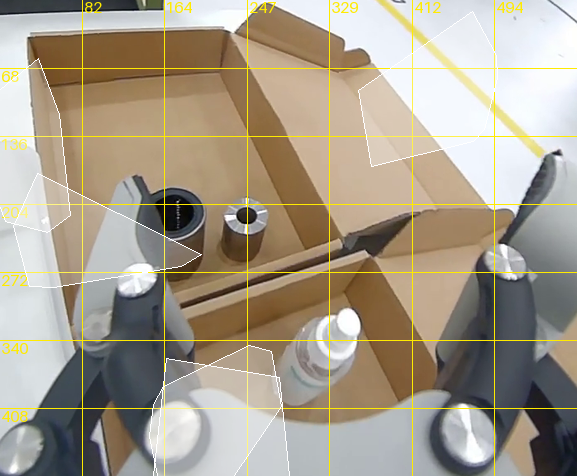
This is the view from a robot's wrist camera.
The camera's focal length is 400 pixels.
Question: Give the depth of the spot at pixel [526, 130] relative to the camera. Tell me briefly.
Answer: 170.7 centimeters, roughly.

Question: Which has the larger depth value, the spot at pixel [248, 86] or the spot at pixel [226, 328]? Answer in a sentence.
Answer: I'd go with the spot at pixel [248, 86].

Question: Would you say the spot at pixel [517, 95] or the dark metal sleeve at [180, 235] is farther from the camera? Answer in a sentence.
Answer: The spot at pixel [517, 95] is further.

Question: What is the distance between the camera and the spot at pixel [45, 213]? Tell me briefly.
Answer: Around 28.9 centimeters.

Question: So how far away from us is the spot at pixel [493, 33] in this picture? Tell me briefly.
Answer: Looks like 229.9 centimeters.

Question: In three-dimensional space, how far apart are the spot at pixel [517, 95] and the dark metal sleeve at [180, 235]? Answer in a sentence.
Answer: I get 216.4 centimeters.

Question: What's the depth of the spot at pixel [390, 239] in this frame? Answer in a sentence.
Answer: It's 36.4 centimeters away.

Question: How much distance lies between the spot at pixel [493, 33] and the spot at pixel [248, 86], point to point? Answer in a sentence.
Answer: They're about 259.7 centimeters apart.

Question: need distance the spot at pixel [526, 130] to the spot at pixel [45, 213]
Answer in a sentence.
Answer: It comes to 198.1 centimeters.

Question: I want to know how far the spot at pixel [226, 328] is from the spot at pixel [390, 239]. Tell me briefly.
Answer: Just about 16.0 centimeters.

